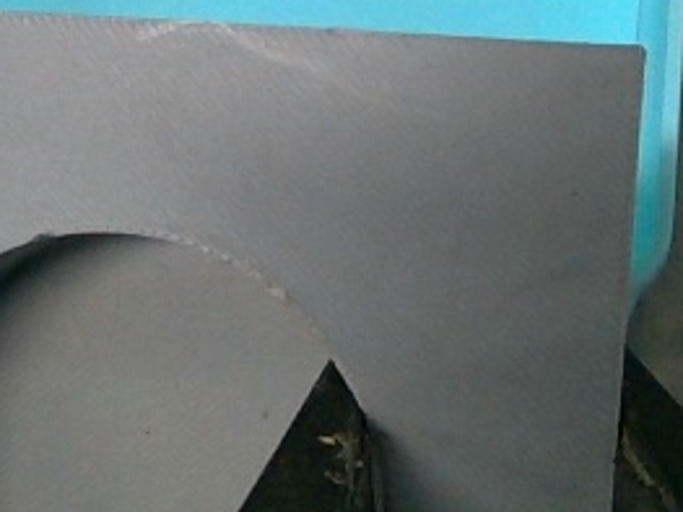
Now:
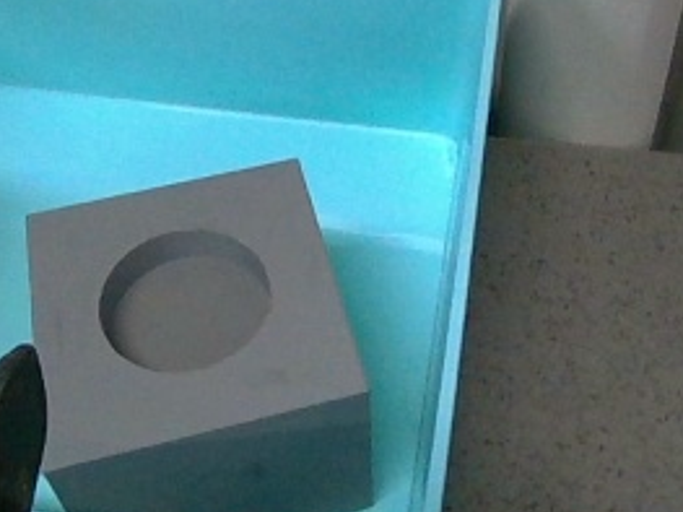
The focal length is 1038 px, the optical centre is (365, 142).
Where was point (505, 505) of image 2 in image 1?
out of view
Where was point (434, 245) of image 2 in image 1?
out of view
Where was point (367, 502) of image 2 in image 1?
hidden
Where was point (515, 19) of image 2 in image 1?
out of view
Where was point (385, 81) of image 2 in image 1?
out of view
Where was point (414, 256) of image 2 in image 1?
out of view
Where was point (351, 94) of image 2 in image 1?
out of view
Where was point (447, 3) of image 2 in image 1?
out of view
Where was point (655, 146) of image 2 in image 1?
out of view
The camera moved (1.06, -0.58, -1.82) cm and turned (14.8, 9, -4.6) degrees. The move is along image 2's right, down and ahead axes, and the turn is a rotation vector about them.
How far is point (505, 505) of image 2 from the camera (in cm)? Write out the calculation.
In image 1: out of view, so can't triangulate
Depth by eye ~ 34.7 cm
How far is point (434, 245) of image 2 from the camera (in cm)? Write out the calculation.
In image 1: out of view, so can't triangulate
Depth by eye ~ 42.0 cm
